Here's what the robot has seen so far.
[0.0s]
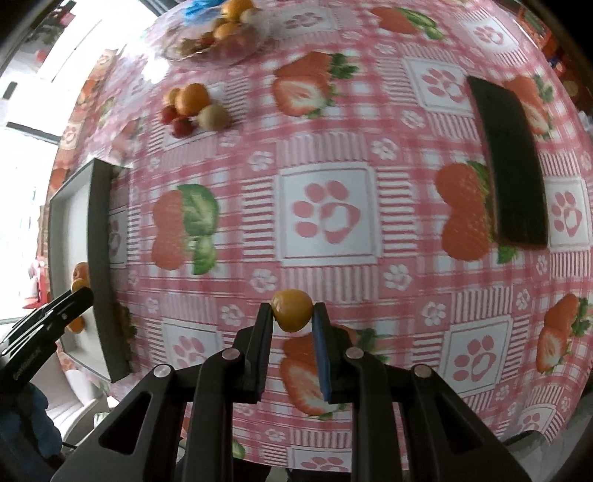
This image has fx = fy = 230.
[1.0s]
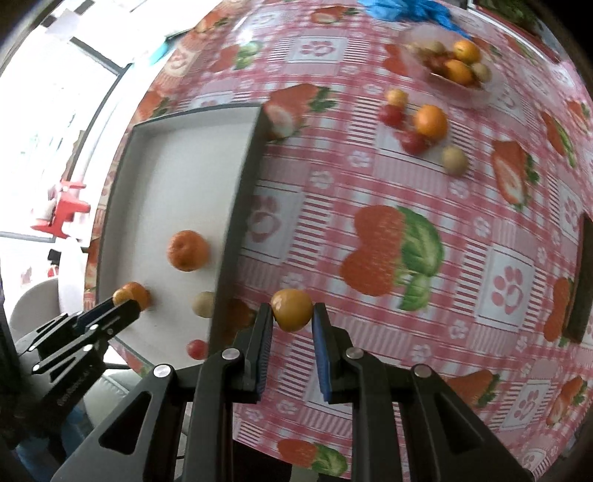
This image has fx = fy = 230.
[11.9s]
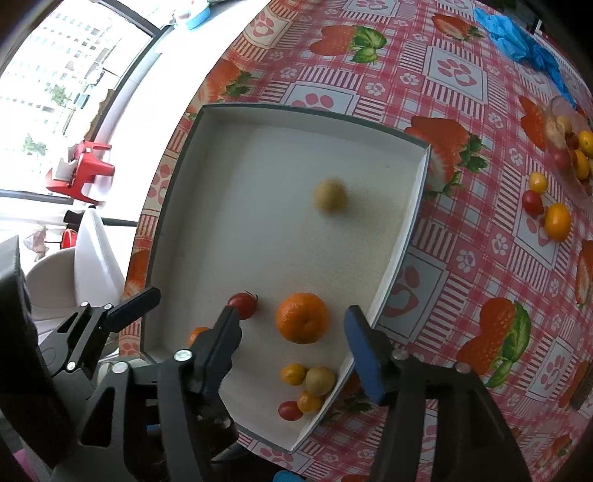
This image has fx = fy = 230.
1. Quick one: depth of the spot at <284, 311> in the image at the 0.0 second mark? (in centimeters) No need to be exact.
12 cm
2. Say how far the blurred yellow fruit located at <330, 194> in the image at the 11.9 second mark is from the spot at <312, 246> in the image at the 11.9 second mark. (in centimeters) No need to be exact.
5 cm
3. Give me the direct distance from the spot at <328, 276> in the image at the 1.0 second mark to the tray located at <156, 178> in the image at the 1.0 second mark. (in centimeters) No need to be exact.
26 cm
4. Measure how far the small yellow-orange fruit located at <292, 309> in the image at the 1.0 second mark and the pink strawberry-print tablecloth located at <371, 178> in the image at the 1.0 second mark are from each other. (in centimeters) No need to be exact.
14 cm
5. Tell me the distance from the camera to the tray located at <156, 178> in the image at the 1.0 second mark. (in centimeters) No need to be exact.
26 cm
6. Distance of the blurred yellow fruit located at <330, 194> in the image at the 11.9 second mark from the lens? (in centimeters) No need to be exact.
17 cm
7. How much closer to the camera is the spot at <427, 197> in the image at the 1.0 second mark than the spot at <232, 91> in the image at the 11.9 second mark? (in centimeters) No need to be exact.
4 cm
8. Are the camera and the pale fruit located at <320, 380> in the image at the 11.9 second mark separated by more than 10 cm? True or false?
true
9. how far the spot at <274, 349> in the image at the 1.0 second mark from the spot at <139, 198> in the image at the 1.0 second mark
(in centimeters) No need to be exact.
27 cm
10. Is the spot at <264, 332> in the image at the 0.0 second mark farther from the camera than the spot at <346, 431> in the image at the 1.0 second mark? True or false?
false
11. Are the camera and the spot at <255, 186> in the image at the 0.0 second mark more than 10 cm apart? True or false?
true
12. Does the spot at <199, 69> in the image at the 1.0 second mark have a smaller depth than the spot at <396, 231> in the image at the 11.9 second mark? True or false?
false
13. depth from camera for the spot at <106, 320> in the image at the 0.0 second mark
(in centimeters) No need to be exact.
21 cm
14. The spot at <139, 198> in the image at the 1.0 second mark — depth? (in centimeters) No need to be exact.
27 cm
